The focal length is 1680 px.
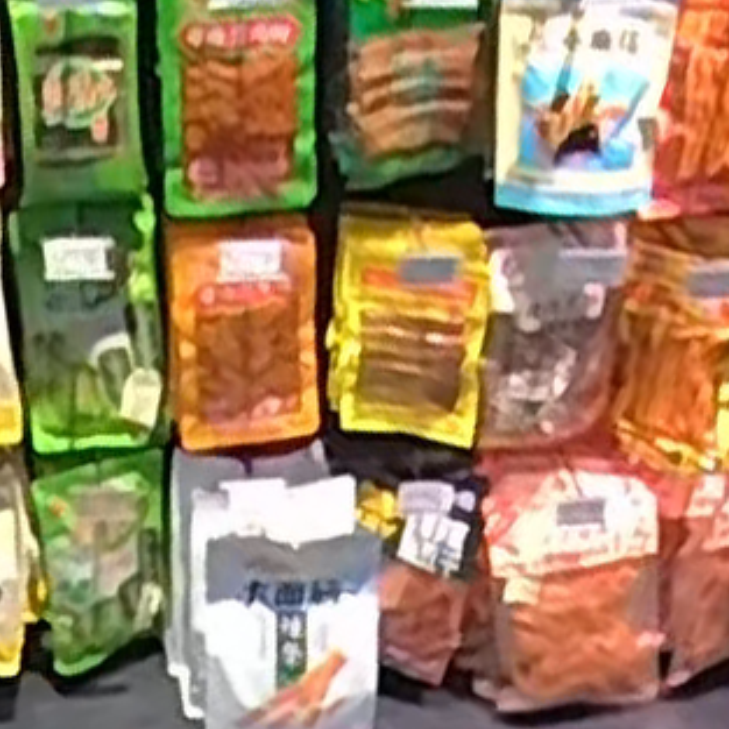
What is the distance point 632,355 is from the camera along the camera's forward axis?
2116 mm

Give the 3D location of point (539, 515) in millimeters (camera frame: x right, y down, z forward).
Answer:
(220, 192, 2143)

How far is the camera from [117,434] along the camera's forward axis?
2.108 m

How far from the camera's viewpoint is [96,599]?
2.161m

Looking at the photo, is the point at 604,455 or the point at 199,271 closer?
the point at 199,271

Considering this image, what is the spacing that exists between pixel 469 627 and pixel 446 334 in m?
0.410

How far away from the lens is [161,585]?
87.44 inches

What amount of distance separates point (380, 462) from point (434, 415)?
0.121m

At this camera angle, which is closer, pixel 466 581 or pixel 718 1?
pixel 718 1

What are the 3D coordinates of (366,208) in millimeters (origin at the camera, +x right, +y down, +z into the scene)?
(2, -187, 2036)

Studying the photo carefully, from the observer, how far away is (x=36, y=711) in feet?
7.048

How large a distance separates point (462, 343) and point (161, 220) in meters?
0.390

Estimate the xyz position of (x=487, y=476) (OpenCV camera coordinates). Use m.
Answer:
(0.155, 0.142, 2.133)

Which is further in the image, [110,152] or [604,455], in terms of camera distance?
[604,455]

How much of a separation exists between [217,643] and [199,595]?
6.5cm

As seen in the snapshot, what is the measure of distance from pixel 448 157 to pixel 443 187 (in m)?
0.047

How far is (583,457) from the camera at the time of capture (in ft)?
7.116

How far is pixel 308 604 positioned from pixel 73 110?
0.650m

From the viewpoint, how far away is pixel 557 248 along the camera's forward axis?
2.000 metres

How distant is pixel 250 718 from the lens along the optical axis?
2090 mm

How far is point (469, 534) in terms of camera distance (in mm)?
2110
